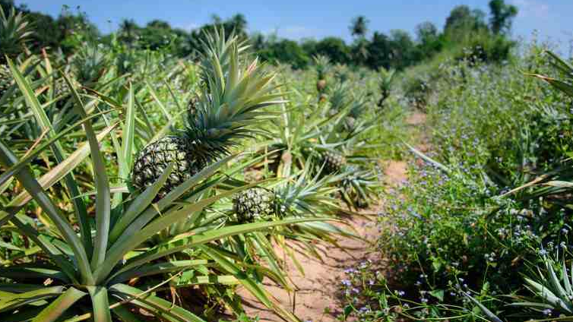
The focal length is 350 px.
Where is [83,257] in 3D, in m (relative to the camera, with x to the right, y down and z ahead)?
(-0.90, 0.44, 1.63)

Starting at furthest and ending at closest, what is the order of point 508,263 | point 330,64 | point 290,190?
point 330,64 > point 290,190 > point 508,263

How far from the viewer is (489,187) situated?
3345mm

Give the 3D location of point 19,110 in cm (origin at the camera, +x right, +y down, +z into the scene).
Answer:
(-251, -47, 354)

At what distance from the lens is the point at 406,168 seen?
4917 mm

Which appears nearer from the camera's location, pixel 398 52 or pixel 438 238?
pixel 438 238

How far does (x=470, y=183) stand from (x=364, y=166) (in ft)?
7.74

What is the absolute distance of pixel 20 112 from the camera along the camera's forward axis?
354 cm

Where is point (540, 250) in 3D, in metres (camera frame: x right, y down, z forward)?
(1.58, 0.55, 1.99)

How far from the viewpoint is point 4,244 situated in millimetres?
2263

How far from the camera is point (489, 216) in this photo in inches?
109

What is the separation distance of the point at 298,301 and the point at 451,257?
137 cm

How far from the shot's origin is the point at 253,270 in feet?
7.12

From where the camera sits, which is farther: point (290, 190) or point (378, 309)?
point (290, 190)

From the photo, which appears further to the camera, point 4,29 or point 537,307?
point 4,29

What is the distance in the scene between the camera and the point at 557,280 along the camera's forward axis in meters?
1.76

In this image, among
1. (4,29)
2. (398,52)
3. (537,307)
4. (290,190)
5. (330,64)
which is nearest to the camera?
(537,307)

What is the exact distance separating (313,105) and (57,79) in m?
3.65

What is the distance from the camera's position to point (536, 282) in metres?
2.07

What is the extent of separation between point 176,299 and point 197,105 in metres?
1.32

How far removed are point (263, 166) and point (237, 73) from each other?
271 centimetres

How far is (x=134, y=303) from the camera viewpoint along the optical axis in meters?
1.78

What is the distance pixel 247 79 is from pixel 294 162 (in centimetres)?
284
